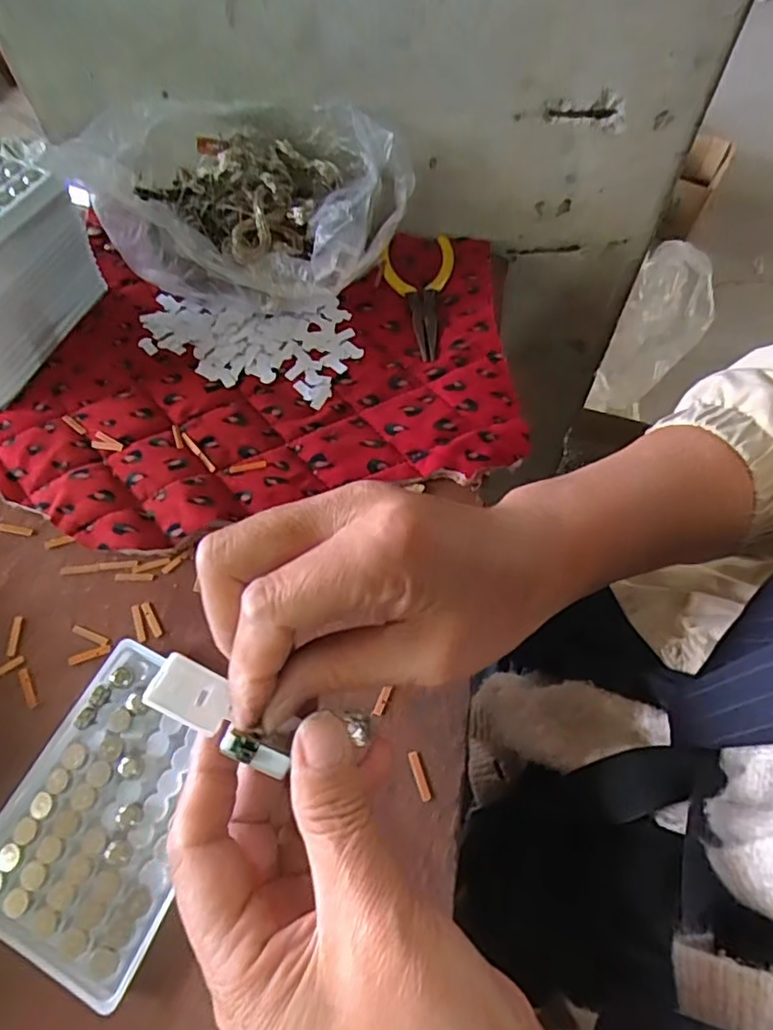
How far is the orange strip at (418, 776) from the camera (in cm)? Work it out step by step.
Endpoints: (412, 750), (428, 802)
Actual size ≈ 2.6 cm
Apparent size = √((428 − 412)² + (802 − 750)²) = 54 px
Focal length ≈ 600 px
Distance from the camera = focal length × actual size ÷ apparent size = 600 × 2.6 ÷ 54 = 28.9 cm
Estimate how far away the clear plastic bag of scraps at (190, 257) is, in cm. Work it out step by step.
Endpoints: (45, 164), (413, 173)
Actual size ≈ 24.6 cm
Apparent size = √((413 − 45)² + (173 − 164)²) = 368 px
Distance from the camera = focal length × actual size ÷ apparent size = 600 × 24.6 ÷ 368 = 40.1 cm
